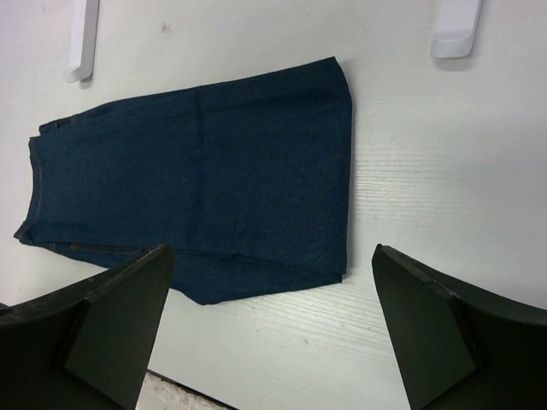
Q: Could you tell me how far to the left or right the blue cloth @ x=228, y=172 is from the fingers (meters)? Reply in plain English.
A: About 0.047 meters to the left.
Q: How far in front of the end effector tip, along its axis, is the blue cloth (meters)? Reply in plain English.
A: 0.185 meters more.
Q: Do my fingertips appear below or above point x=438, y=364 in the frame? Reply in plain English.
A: The fingertips appear above point x=438, y=364 in the frame.
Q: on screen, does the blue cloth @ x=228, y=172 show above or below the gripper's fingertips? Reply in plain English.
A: The blue cloth @ x=228, y=172 appears above the gripper's fingertips in the image.
